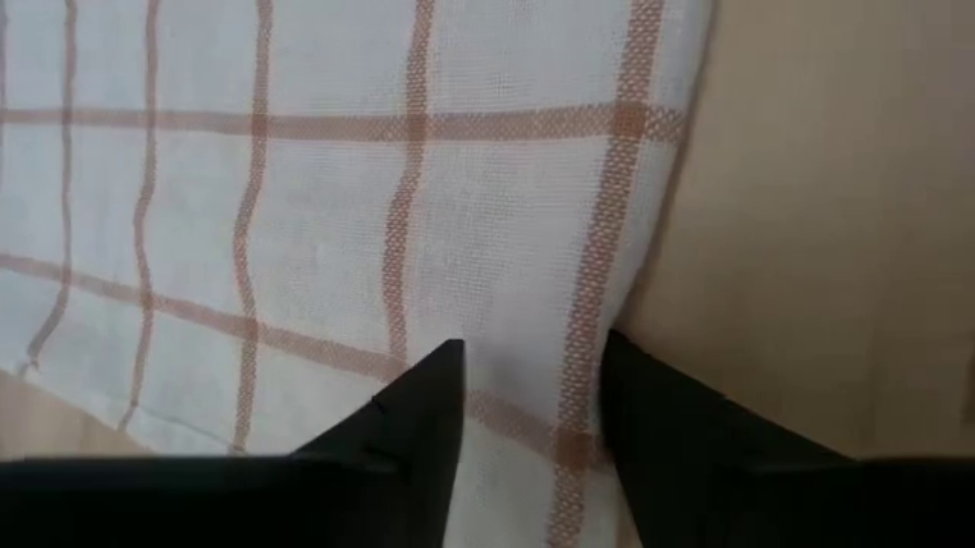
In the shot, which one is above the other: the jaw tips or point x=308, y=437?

In the shot, the jaw tips are above point x=308, y=437.

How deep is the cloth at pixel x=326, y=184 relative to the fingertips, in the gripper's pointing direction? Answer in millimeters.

Roughly 32 millimeters ahead of the tips.

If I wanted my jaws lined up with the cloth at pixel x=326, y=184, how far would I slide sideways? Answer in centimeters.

I'd say 5.3 centimeters left.

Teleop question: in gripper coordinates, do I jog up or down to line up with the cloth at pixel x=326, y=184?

Move the gripper up.

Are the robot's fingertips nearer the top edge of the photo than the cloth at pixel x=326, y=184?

No.

